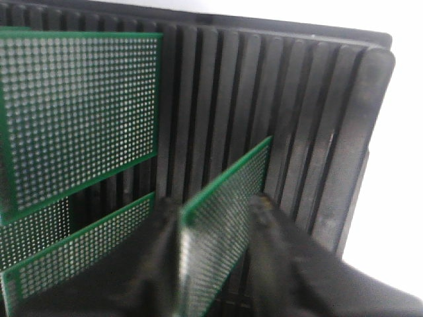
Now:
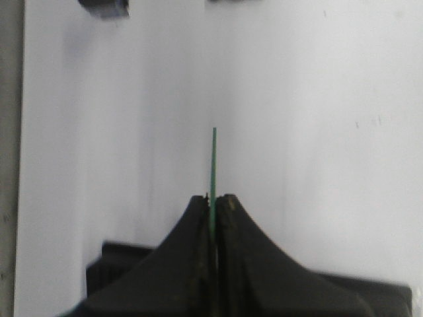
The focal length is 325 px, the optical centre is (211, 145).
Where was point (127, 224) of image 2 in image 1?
out of view
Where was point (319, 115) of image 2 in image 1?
out of view
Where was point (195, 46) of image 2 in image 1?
out of view
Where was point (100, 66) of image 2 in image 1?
out of view
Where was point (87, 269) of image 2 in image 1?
out of view
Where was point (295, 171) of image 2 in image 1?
out of view
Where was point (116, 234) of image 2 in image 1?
out of view
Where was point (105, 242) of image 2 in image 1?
out of view
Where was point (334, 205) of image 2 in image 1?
out of view
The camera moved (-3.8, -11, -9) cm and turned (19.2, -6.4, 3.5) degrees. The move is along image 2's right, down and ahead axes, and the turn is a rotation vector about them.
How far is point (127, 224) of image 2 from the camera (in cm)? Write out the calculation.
In image 1: out of view, so can't triangulate
Depth by eye ≈ 30.6 cm
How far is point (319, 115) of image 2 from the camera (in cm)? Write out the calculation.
In image 1: out of view, so can't triangulate
Depth by eye ≈ 26.9 cm
